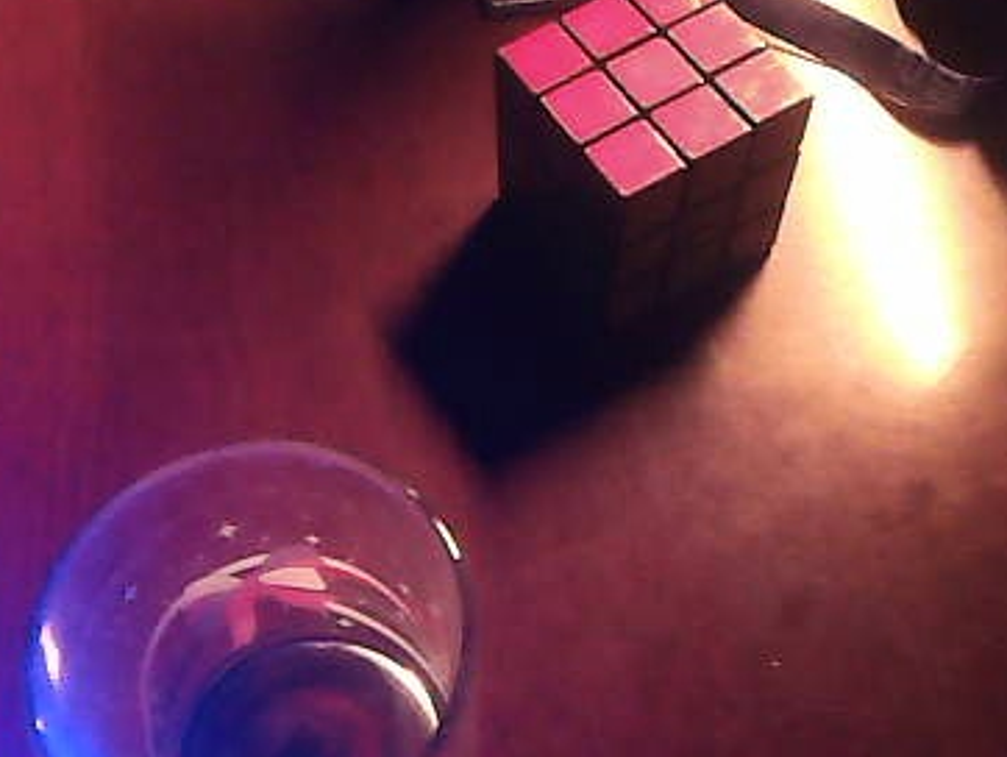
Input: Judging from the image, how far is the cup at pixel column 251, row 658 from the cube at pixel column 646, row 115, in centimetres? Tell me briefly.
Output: 16 centimetres or so.
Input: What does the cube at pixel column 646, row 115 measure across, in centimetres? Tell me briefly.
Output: My estimate is 7 centimetres.
